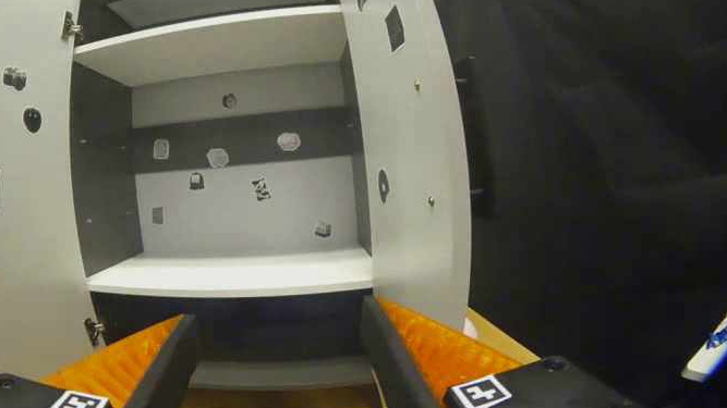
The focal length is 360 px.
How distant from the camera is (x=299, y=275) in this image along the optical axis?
0.547 meters

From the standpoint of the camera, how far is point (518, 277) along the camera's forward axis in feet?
3.566

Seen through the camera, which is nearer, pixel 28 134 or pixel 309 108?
pixel 28 134

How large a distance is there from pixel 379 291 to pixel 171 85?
0.674 meters

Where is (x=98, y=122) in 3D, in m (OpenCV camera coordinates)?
(-0.496, -0.169, 0.502)

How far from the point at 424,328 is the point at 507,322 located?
3.862ft

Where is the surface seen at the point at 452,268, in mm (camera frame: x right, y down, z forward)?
(67, 54, 248)

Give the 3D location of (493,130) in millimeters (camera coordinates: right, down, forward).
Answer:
(422, -245, 1031)

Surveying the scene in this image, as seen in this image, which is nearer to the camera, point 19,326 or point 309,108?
point 19,326

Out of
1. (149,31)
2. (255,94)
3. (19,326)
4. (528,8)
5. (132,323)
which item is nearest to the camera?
(19,326)

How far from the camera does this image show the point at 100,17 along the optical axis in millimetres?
439

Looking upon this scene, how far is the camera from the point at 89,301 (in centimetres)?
43.3

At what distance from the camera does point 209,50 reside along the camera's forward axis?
524mm

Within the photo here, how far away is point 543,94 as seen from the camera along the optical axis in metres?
1.016

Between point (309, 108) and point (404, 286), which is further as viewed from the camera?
point (309, 108)

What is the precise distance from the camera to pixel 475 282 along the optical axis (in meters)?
1.080

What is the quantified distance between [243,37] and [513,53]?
96.1 centimetres

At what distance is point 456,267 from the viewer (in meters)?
0.248

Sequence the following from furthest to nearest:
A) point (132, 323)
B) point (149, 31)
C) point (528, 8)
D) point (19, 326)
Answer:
point (528, 8) > point (132, 323) > point (149, 31) > point (19, 326)

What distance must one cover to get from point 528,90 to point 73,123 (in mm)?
1268

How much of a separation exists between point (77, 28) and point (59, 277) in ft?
1.571

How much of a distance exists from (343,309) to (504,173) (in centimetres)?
66.1

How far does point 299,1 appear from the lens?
2.129 ft
